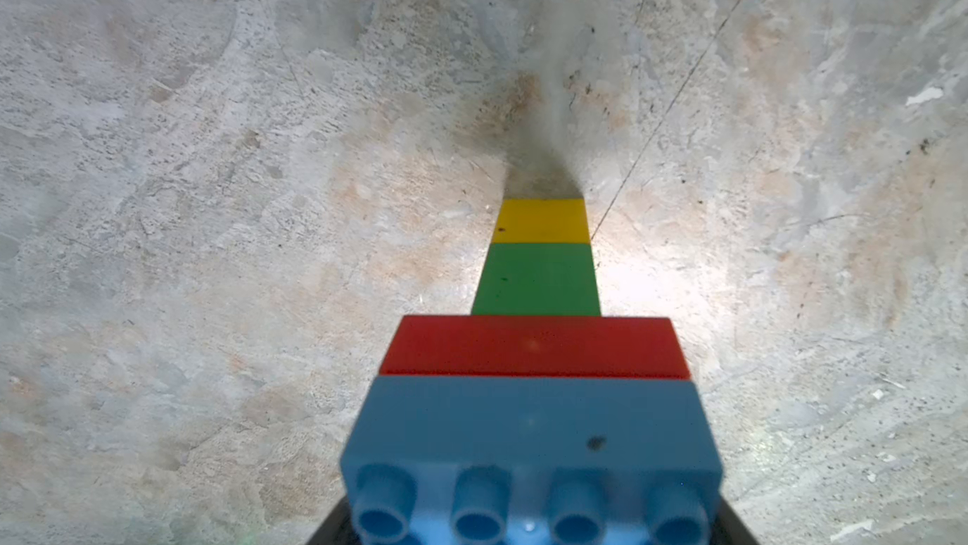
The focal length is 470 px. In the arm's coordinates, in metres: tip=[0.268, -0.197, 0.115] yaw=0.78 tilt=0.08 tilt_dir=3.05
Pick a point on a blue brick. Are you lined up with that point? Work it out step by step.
Blue brick: at (547, 464)
Spot straight below the gripper: (532, 511)
Error right in the picture ≈ 0.003 m
Error up in the picture ≈ 0.024 m
Picture right, in the arm's axes = (cos(yaw), sin(yaw)) = (cos(0.78), sin(0.78)) = (0.711, 0.703)
Picture up, in the arm's axes = (-sin(yaw), cos(yaw)) = (-0.703, 0.711)
Move = error right × picture right + error up × picture up = 0.003 × (0.711, 0.703) + 0.024 × (-0.703, 0.711) = (-0.015, 0.019) m
New position = tip + move = (0.268, -0.197) + (-0.015, 0.019) = (0.253, -0.178) m
Distance to move = √((-0.015)² + 0.019²) = 0.024 m
Lined up (within 0.02 m)? 0.024 ≥ 0.02, so no
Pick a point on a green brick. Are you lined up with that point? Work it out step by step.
Green brick: at (537, 279)
Spot straight below the gripper: (532, 511)
Error right in the picture ≈ -0.002 m
Error up in the picture ≈ 0.021 m
Picture right, in the arm's axes = (cos(yaw), sin(yaw)) = (cos(0.78), sin(0.78)) = (0.711, 0.703)
Picture up, in the arm's axes = (-sin(yaw), cos(yaw)) = (-0.703, 0.711)
Move = error right × picture right + error up × picture up = -0.002 × (0.711, 0.703) + 0.021 × (-0.703, 0.711) = (-0.016, 0.014) m
New position = tip + move = (0.268, -0.197) + (-0.016, 0.014) = (0.252, -0.183) m
Distance to move = √((-0.016)² + 0.014²) = 0.021 m
Lined up (within 0.02 m)? 0.021 ≥ 0.02, so no
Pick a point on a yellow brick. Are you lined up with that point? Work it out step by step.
Yellow brick: at (533, 220)
Spot straight below the gripper: (532, 511)
Error right in the picture ≈ -0.004 m
Error up in the picture ≈ 0.025 m
Picture right, in the arm's axes = (cos(yaw), sin(yaw)) = (cos(0.78), sin(0.78)) = (0.711, 0.703)
Picture up, in the arm's axes = (-sin(yaw), cos(yaw)) = (-0.703, 0.711)
Move = error right × picture right + error up × picture up = -0.004 × (0.711, 0.703) + 0.025 × (-0.703, 0.711) = (-0.020, 0.015) m
New position = tip + move = (0.268, -0.197) + (-0.020, 0.015) = (0.248, -0.182) m
Distance to move = √((-0.020)² + 0.015²) = 0.025 m
Lined up (within 0.02 m)? 0.025 ≥ 0.02, so no
